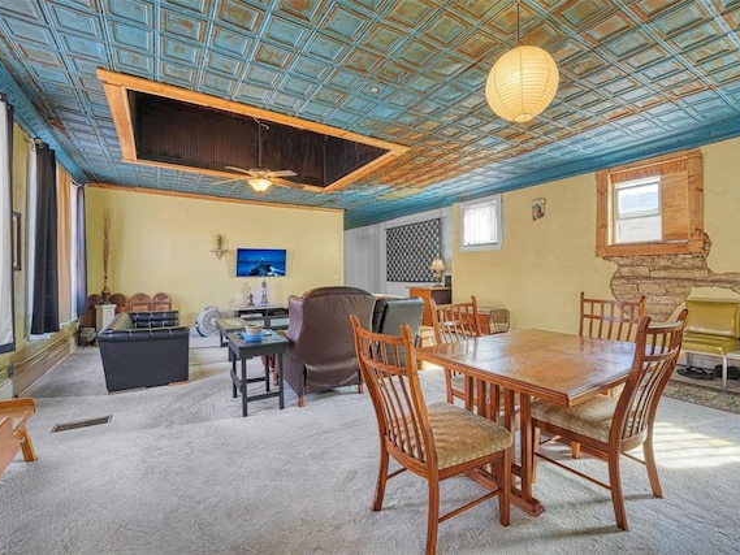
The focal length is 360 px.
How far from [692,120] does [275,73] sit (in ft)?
14.2

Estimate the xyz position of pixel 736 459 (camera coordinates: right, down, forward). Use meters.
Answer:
(2.33, 1.16, 2.24)

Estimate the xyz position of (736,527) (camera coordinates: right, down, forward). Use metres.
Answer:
(1.71, 1.16, 1.64)

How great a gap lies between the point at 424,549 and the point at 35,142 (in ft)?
17.2

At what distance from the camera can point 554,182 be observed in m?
5.53

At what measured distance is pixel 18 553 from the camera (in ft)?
5.09

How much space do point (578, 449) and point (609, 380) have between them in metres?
0.93

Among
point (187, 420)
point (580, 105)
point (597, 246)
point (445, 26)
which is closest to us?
point (445, 26)

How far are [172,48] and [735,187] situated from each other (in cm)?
557

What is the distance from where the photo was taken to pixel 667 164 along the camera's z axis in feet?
14.2

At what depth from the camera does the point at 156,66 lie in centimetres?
286

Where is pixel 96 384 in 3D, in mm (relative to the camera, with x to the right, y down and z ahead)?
(-2917, 1141, 3885)

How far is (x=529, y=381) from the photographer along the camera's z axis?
154 centimetres

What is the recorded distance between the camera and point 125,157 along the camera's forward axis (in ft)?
15.5

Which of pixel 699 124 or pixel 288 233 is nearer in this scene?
pixel 699 124

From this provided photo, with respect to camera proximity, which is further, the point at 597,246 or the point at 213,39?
the point at 597,246

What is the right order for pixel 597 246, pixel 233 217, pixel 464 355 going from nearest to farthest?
1. pixel 464 355
2. pixel 597 246
3. pixel 233 217

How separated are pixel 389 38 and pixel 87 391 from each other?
4.24 metres

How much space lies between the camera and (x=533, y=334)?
106 inches

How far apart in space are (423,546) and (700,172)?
16.3ft

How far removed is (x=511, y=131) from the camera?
13.5 ft

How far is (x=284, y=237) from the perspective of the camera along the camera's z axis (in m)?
8.25
